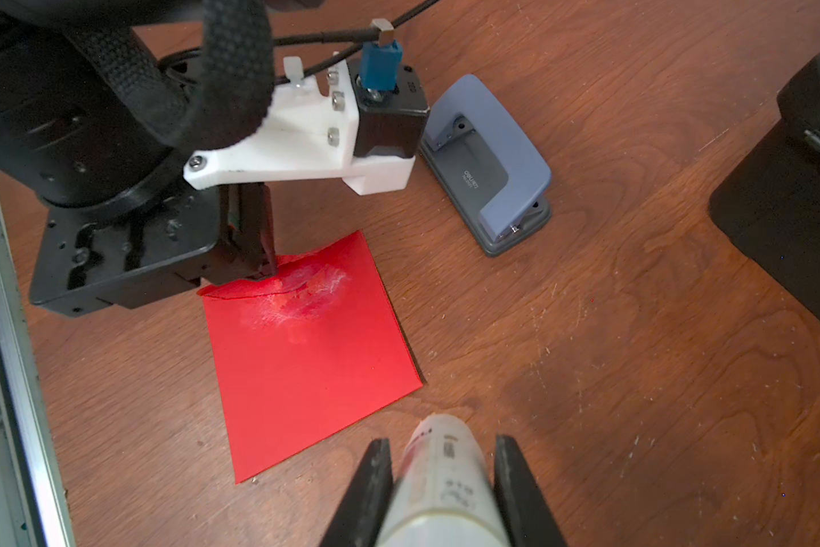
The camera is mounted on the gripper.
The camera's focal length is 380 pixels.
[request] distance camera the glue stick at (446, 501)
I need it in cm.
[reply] ~6.2 cm
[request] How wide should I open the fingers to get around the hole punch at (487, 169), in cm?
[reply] ~6.9 cm
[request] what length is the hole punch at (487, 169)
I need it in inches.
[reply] ~4.3 in
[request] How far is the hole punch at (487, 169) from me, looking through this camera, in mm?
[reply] ~275 mm
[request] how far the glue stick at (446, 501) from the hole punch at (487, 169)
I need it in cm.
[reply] ~23.3 cm
